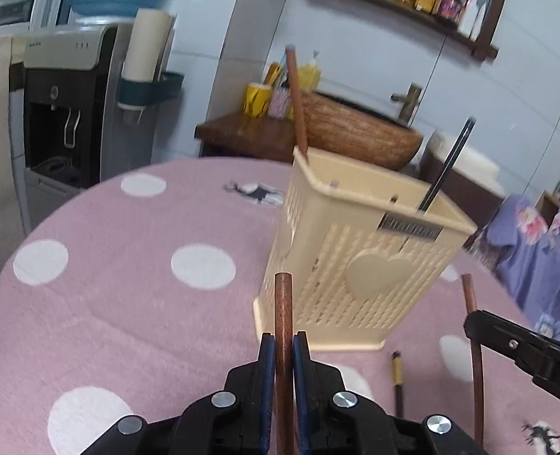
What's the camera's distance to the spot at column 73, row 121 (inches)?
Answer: Approximately 22.8 inches.
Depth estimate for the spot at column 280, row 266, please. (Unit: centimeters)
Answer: Approximately 21.6 centimeters.
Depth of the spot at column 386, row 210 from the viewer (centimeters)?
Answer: Approximately 17.6 centimeters.
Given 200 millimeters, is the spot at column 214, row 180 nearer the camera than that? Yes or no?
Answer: No.
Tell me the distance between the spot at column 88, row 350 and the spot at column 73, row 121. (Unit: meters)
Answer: Approximately 0.634 meters.
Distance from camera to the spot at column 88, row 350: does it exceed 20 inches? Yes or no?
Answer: No.
